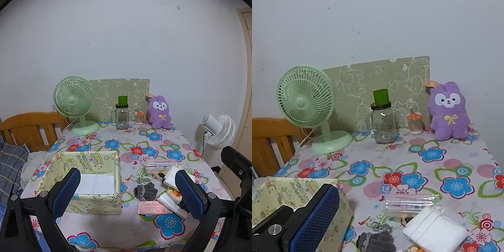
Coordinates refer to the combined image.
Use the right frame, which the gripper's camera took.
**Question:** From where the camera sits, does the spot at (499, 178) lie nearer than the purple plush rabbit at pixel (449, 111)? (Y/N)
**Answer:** Y

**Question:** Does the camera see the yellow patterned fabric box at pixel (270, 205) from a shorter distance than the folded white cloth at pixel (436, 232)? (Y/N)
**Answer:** N

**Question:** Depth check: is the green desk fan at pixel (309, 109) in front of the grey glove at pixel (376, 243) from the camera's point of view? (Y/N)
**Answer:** N

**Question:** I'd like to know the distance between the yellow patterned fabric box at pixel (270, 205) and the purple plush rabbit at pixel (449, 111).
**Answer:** 61.1 cm

